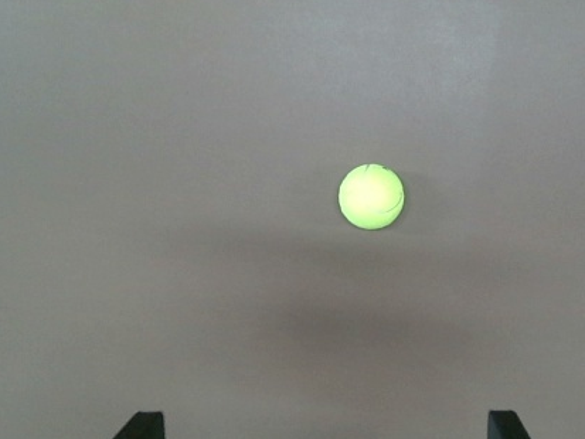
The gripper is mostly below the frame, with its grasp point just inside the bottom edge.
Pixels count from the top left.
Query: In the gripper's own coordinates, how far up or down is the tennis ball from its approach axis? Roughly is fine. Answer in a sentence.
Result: For the arm to point straight at the tennis ball, its up/down shift in the gripper's own frame is 4 cm up.
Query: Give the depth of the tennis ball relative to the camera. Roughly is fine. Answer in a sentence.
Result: From the look of it, the tennis ball is 54 cm from the camera.
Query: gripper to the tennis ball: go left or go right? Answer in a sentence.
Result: From the hand's current position, the tennis ball is to the right.
